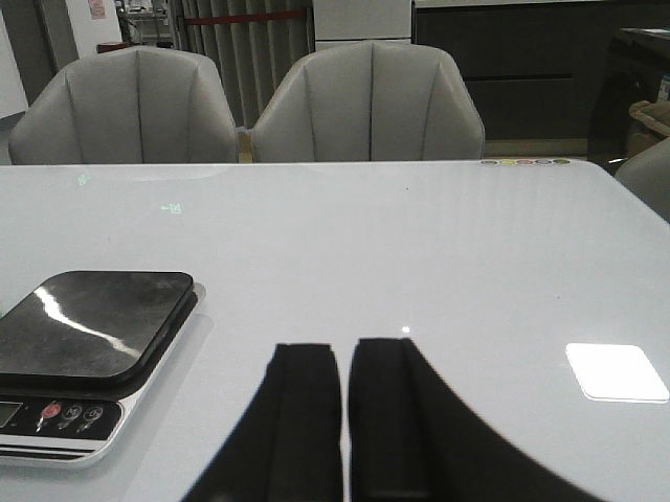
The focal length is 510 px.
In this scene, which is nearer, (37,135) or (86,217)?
(86,217)

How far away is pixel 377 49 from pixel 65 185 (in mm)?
684

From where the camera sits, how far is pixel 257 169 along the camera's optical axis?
2.791 feet

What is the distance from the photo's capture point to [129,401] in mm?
340

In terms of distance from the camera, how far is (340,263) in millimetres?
548

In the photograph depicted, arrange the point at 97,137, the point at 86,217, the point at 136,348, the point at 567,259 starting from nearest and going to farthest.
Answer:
the point at 136,348
the point at 567,259
the point at 86,217
the point at 97,137

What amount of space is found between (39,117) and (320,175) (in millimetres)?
682

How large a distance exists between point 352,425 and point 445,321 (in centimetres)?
35.5

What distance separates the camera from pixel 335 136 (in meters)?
1.136

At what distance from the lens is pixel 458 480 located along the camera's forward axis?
6.5cm

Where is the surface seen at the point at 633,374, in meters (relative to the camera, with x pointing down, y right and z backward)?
(0.099, 0.219, -0.377)

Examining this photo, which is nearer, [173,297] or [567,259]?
[173,297]

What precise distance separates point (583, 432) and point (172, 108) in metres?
1.049

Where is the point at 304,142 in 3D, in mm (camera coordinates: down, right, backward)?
(-208, -60, -1117)

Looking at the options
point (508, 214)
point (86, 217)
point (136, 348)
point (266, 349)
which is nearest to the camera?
point (136, 348)

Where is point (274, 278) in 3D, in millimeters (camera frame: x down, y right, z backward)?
(41, -58, -524)

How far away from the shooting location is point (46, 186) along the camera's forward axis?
0.823 meters

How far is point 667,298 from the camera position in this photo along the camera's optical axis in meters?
0.463

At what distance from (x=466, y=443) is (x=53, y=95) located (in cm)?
126.1

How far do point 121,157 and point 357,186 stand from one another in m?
0.682

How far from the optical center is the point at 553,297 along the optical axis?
1.550 ft

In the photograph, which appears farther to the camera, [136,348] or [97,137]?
[97,137]

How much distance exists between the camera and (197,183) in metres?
0.805
